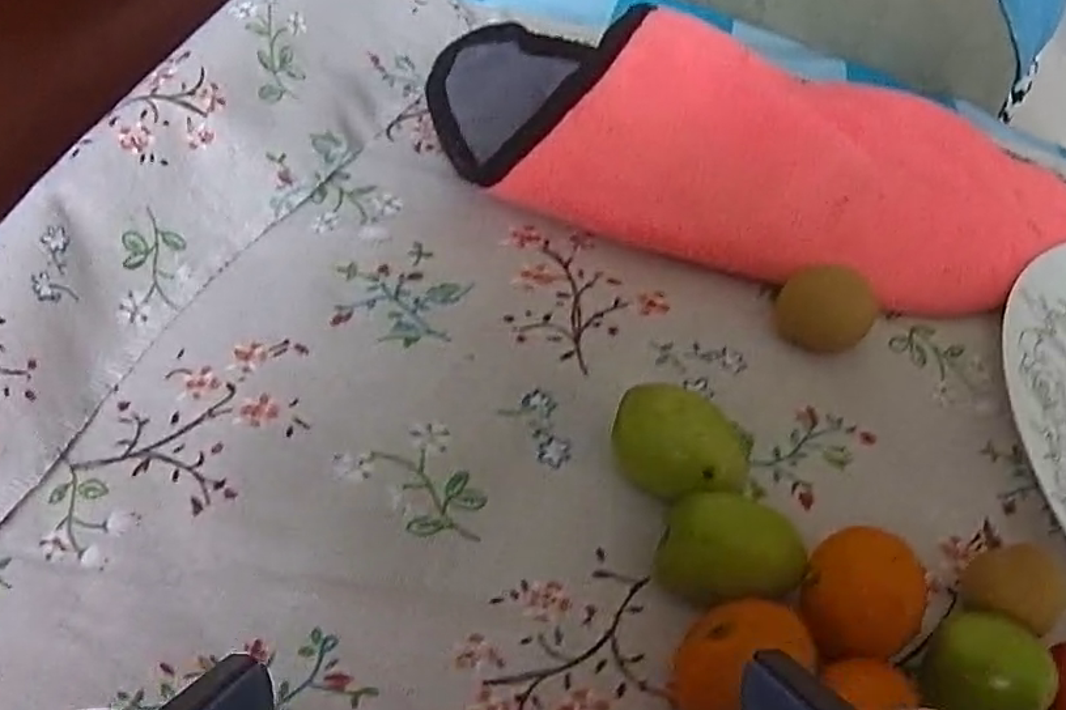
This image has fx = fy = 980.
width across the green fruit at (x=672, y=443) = 0.03m
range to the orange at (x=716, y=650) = 0.20m
